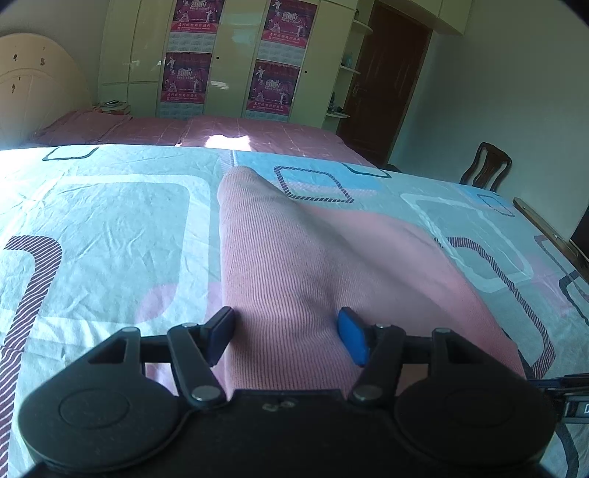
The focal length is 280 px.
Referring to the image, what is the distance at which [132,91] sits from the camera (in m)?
1.739

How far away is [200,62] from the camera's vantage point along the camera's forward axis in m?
1.756

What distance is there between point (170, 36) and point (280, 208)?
7.614ft

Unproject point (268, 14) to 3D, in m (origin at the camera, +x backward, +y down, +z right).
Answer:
(-1.594, -1.894, -0.161)

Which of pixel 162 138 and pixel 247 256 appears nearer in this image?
pixel 247 256

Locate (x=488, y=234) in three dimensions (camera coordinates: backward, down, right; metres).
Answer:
(-0.434, -0.032, 0.395)

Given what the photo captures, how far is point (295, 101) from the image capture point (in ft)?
7.100

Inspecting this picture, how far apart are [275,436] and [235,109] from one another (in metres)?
2.425

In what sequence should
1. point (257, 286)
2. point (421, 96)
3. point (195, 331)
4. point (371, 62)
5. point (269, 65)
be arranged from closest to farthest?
point (195, 331), point (257, 286), point (269, 65), point (371, 62), point (421, 96)

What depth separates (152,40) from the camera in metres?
1.509

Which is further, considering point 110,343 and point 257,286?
point 257,286

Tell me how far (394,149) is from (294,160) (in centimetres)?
331.4

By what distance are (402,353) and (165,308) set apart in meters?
0.161

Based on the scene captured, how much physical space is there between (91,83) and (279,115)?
1685 mm

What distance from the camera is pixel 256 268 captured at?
161mm

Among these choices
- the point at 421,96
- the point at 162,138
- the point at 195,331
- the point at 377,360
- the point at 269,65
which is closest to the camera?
the point at 377,360

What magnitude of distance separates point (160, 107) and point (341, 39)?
166.9 cm

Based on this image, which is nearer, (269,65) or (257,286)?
(257,286)

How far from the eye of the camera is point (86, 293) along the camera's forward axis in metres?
0.169

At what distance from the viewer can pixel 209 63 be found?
5.838 feet

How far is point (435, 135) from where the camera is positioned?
8.420 feet

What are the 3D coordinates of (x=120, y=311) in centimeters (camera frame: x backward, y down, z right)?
(-16.8, 4.4, -12.1)

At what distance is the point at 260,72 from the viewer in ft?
6.321
